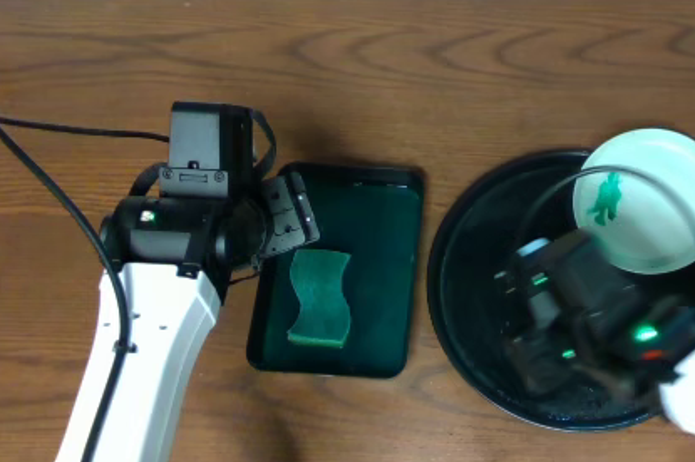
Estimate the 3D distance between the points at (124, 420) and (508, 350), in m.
0.445
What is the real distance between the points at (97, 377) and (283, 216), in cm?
26.5
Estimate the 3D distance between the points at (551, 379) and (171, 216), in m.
0.384
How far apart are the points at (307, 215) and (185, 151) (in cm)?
16.5
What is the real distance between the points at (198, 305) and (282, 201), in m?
0.207
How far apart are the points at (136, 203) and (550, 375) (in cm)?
40.0
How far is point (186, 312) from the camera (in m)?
0.480
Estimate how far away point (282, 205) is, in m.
0.682
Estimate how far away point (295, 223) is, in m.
0.684
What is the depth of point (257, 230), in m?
0.631
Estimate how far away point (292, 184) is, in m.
0.707
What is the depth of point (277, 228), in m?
0.685
